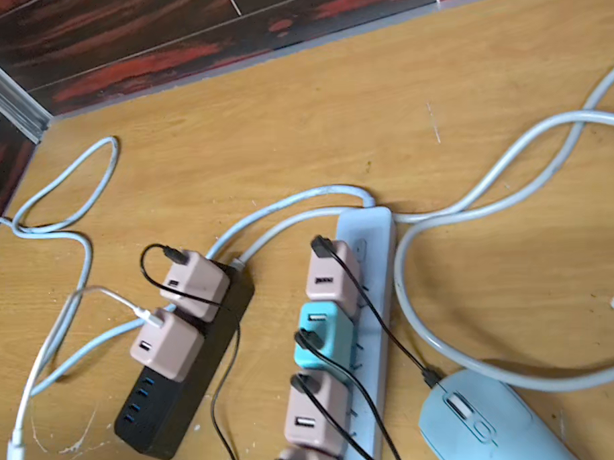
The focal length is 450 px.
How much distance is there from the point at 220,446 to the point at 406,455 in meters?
0.145

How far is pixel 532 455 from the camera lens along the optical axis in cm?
23.9

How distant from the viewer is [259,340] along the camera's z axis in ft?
1.240

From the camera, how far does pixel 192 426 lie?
36.0 centimetres

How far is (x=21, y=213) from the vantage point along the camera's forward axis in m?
0.618

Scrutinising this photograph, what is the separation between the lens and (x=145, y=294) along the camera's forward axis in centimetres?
45.7

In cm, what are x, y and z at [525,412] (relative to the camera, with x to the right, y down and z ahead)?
(12.1, 9.6, 25.7)

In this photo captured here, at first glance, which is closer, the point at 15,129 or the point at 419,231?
the point at 419,231

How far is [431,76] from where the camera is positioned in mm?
457

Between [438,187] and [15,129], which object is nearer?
[438,187]

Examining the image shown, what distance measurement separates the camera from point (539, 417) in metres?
0.279

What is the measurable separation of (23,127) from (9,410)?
50.4 cm

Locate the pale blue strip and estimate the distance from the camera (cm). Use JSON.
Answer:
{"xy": [368, 241], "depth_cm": 35.6}

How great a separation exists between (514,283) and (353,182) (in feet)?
0.528

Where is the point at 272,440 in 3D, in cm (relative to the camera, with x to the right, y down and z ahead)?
(-2.7, 15.0, 33.0)

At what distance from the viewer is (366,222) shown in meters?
0.364

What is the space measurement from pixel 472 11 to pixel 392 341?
13.03 inches
